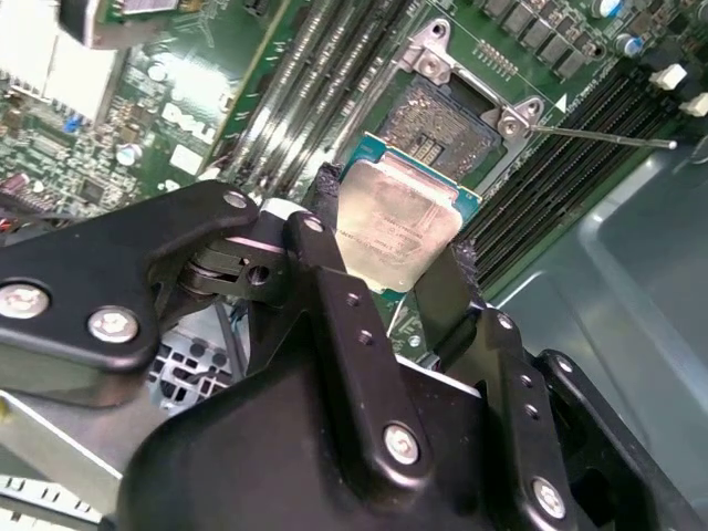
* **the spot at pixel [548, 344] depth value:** 21.0 centimetres
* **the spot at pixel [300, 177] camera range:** 22.0 centimetres
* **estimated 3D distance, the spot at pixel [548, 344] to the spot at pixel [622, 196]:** 8.3 centimetres
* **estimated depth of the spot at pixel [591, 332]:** 19.3 centimetres
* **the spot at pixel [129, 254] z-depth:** 7.4 centimetres
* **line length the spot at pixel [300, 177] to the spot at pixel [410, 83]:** 6.9 centimetres
